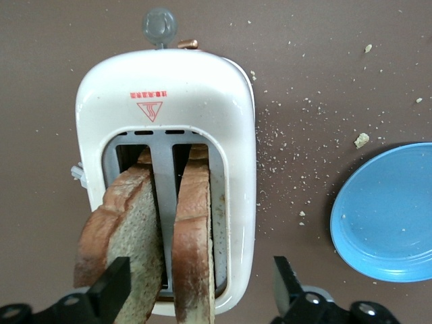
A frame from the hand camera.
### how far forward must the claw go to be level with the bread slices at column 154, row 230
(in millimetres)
The bread slices at column 154, row 230 lie ahead of the gripper tips, along the gripper axis, by 42 millimetres.

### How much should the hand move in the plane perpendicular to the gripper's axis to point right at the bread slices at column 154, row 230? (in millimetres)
Aiming the tool tip at the bread slices at column 154, row 230 without moving forward requires 40 millimetres left and 7 millimetres up.

